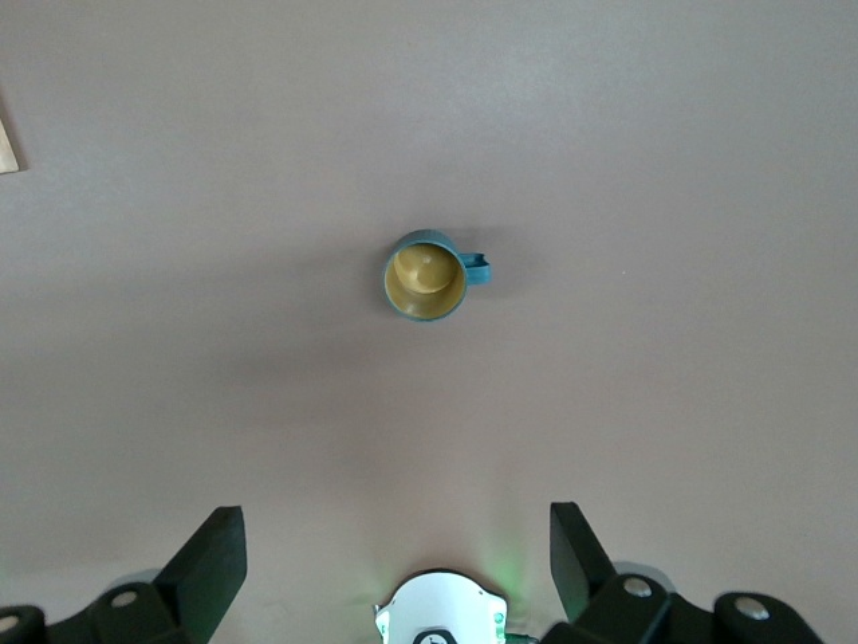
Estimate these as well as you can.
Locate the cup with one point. (x=429, y=277)
